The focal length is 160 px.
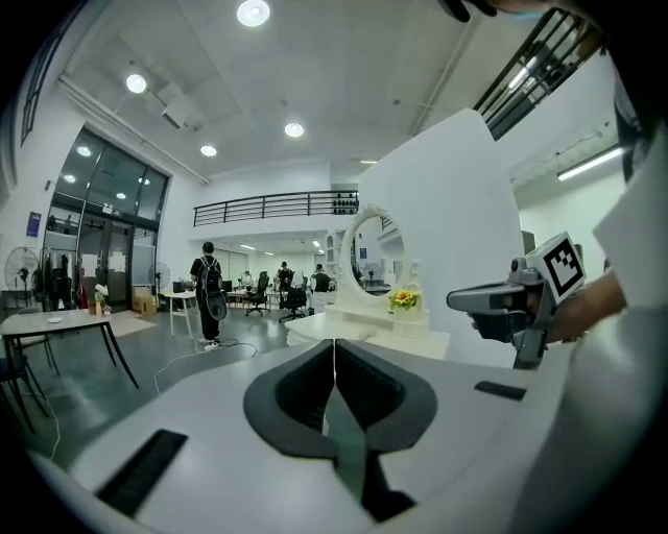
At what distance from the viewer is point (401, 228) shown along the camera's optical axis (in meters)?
0.927

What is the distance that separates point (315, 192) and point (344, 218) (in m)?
1.327

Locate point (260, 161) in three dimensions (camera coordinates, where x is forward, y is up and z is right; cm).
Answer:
(472.8, 372.4, -257.4)

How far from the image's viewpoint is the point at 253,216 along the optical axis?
481.0 centimetres

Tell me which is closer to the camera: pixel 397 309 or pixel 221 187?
pixel 397 309

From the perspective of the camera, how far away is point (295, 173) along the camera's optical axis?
16.353 ft

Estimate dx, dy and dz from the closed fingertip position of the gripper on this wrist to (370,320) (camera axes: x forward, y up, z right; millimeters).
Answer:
(871, -305, 232)

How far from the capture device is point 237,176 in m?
4.982

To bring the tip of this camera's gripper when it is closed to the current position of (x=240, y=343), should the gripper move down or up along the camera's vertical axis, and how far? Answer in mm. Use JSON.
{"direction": "down", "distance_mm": 1197}

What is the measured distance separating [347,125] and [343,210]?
2.810m

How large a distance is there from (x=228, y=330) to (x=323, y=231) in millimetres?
3580

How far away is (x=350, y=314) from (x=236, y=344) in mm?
2151

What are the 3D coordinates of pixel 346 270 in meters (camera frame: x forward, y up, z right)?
(1.227, -0.039, 0.102)

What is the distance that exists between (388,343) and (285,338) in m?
2.268

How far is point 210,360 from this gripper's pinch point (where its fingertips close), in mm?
2447

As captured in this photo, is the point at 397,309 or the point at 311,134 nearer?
the point at 397,309

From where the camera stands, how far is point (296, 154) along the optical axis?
470.4 cm

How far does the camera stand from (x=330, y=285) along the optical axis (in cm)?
277.6

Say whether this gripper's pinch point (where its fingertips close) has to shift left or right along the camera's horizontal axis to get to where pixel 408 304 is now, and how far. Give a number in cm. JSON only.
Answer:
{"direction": "right", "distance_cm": 39.2}

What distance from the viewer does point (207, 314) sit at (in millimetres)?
2087

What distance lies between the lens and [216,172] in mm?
4759

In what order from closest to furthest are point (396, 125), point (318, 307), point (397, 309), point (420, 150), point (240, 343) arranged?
1. point (397, 309)
2. point (420, 150)
3. point (240, 343)
4. point (318, 307)
5. point (396, 125)

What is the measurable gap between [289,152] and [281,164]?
52.8 cm

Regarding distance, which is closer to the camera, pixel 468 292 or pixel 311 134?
pixel 468 292

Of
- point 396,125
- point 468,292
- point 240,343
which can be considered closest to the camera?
point 468,292

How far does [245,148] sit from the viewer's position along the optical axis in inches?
167.18

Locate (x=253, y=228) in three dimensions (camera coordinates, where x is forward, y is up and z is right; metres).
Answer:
(4.669, 1.176, -2.548)
